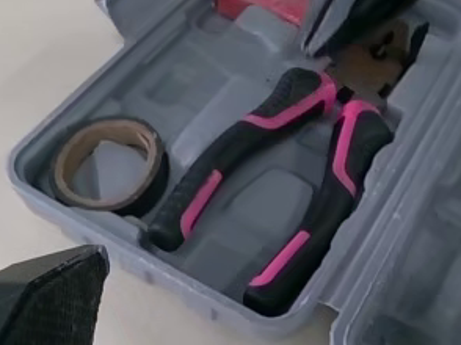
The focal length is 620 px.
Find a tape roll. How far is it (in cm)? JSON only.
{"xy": [127, 132], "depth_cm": 23.7}
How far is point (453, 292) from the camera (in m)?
0.217
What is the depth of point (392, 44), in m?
0.272
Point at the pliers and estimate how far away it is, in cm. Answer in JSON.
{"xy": [361, 77], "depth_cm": 26.3}
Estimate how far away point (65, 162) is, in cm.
22.5
